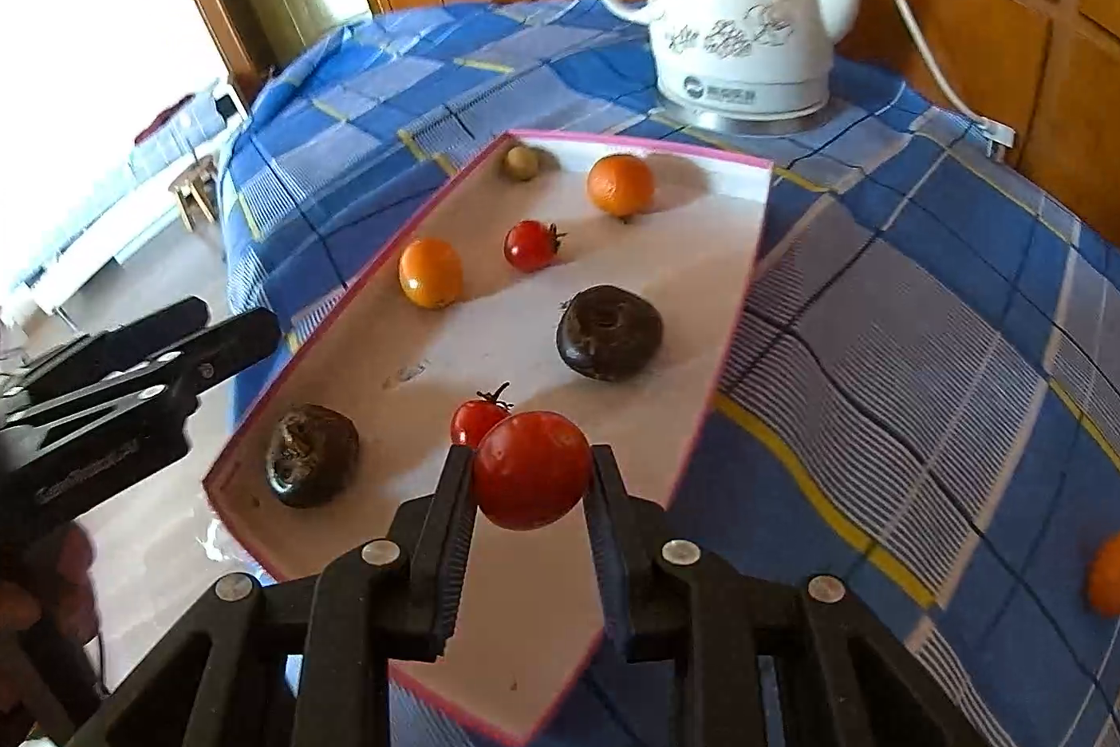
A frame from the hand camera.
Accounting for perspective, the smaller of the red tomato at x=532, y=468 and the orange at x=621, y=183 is the red tomato.
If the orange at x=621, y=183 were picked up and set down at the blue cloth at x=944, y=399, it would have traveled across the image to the right.
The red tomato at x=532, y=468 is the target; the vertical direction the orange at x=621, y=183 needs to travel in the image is down.
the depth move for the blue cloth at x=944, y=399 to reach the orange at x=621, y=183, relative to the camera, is farther
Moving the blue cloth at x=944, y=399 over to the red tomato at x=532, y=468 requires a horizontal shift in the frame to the left.
